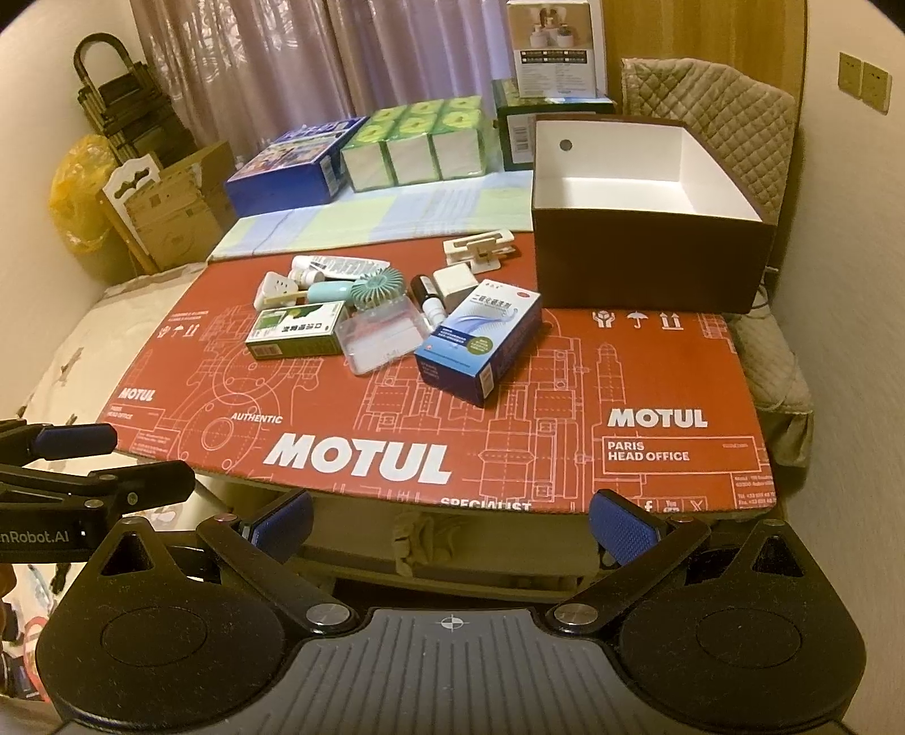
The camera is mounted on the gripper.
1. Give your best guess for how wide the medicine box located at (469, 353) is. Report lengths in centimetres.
~7.3 centimetres
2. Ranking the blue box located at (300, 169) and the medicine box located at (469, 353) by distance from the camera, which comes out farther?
the blue box
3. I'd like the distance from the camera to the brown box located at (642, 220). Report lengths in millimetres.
~325 millimetres
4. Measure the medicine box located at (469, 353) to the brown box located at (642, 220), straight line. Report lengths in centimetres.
~19.6 centimetres
